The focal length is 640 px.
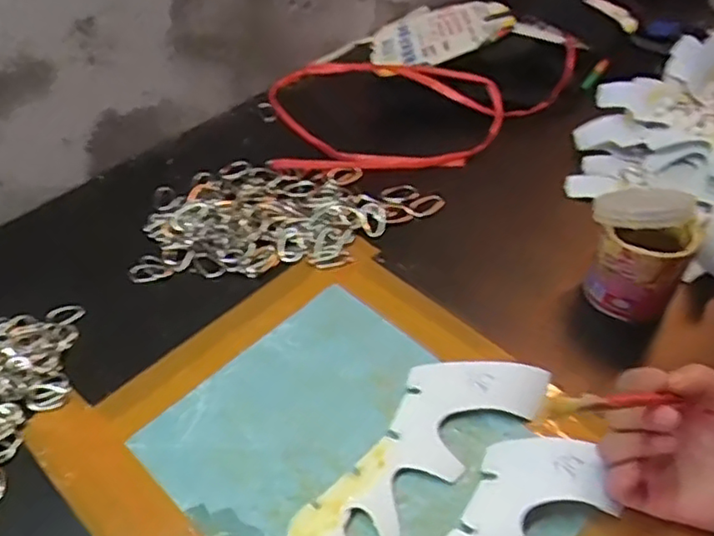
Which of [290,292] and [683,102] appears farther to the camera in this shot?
[683,102]

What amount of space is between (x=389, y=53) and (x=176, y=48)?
11.36 inches

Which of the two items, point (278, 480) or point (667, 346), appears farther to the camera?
point (667, 346)

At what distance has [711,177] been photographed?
22.67 inches

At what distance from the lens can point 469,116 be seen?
0.71 meters

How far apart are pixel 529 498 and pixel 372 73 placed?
1.738 feet

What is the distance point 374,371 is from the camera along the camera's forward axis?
481mm

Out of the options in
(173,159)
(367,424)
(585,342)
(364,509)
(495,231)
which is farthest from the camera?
(173,159)

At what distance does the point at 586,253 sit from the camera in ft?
1.91

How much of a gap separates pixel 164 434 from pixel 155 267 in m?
0.17

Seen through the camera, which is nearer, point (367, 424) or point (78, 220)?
point (367, 424)

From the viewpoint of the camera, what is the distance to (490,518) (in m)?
0.39

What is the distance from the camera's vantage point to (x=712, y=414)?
383 mm

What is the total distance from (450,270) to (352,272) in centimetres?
8.6

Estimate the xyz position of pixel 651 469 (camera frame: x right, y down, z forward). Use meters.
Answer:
(0.172, 0.119, 0.387)

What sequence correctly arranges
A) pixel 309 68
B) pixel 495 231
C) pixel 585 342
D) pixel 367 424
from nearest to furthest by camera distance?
pixel 367 424, pixel 585 342, pixel 495 231, pixel 309 68

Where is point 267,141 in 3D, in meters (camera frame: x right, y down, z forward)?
(-0.101, -0.141, 0.713)

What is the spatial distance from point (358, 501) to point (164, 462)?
0.448 ft

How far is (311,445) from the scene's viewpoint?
1.433 ft

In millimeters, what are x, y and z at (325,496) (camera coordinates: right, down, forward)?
(-20, 145, 404)

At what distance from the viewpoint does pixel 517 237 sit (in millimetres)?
595

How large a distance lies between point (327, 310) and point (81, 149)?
0.33 m

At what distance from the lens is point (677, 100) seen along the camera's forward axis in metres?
0.64
